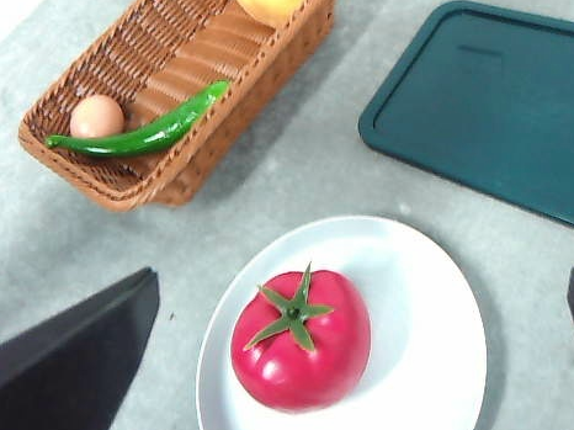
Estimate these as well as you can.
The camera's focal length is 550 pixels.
Question: Measure the width of the tomato @ (299, 346) from the image. I need it in cm.
Answer: 7.9 cm

Question: Which is nearer to the camera, would you say: the plate @ (418, 393) or the green vegetable @ (158, 134)?
Answer: the plate

